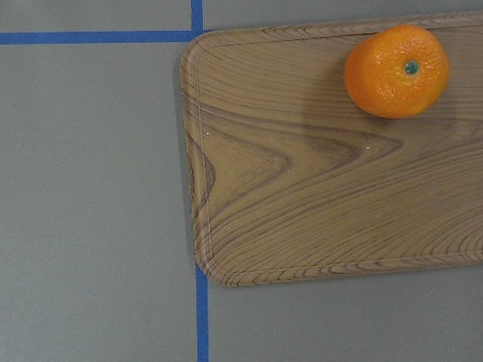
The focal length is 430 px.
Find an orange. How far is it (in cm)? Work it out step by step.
Pixel: (396, 71)
Endpoints: (379, 33), (414, 114)
Size in the image = √((414 − 379)² + (114 − 33)²) = 88 px
Real size ≈ 6.4 cm
Depth = focal length × real size ÷ size in the image = 430 × 6.4 ÷ 88 = 31.3 cm
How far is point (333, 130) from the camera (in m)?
0.35
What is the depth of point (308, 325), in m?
0.37
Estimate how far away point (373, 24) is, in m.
0.35
